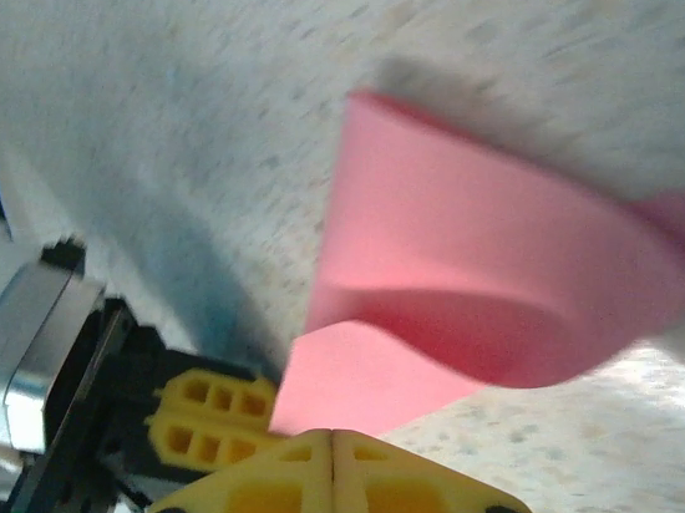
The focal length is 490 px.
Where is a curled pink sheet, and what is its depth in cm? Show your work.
Pixel: (472, 269)
Edge pixels: (319, 260), (636, 338)
Size in the image = √((636 − 319)² + (338 − 260)²) = 326 px
Actual size ≈ 8.8 cm
Depth = focal length × actual size ÷ size in the image = 490 × 8.8 ÷ 326 = 13.2 cm
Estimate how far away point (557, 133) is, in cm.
9.9
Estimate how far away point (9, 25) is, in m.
0.344
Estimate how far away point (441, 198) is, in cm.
12.1
